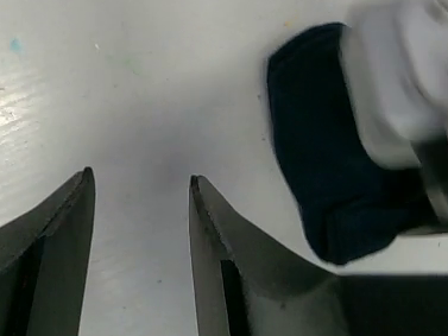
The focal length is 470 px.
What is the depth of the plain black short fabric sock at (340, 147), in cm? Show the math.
Actual size: about 12.5 cm
Endpoints: (298, 35), (379, 250)
Apparent size = sqrt((379 - 298)^2 + (250 - 35)^2) = 230 px
Depth = focal length * actual size / apparent size = 470 * 12.5 / 230 = 25.5 cm
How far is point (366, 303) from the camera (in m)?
0.032
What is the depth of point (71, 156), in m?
0.234
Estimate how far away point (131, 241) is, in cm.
24.0
